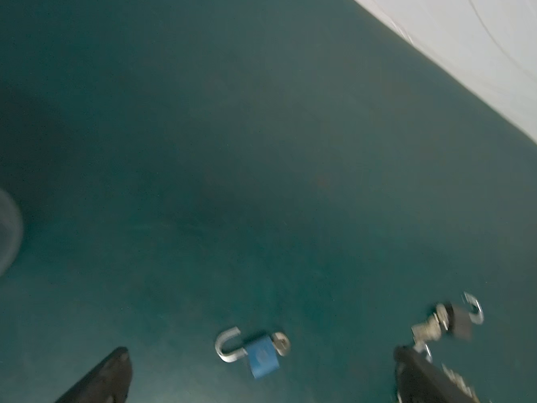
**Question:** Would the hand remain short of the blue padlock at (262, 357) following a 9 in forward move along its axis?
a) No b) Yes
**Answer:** a)

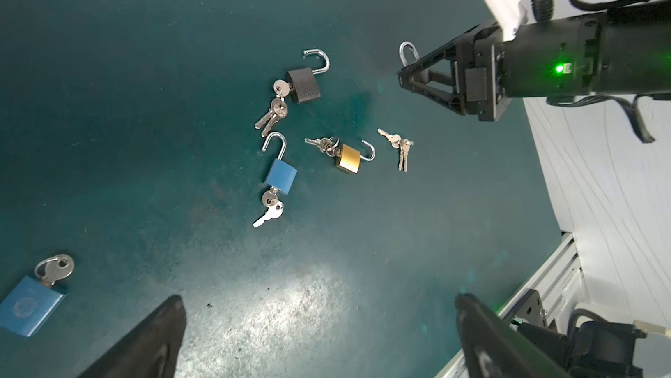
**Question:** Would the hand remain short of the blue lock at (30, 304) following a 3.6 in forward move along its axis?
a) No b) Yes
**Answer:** a)

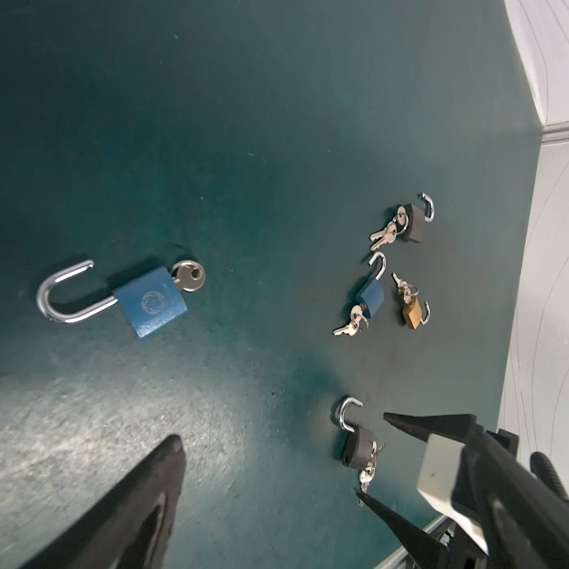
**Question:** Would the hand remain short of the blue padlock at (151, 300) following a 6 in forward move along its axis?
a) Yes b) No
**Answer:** b)

